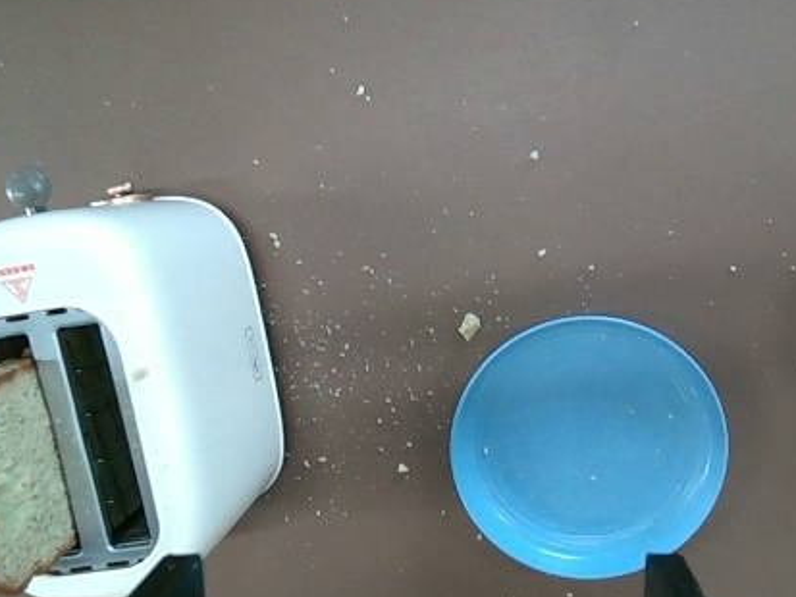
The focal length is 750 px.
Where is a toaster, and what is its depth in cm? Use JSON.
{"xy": [128, 293], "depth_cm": 39.3}
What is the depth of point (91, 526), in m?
0.42
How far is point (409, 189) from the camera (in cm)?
53.6
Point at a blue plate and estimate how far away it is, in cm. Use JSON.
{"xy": [590, 438], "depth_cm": 55.1}
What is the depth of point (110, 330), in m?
0.39
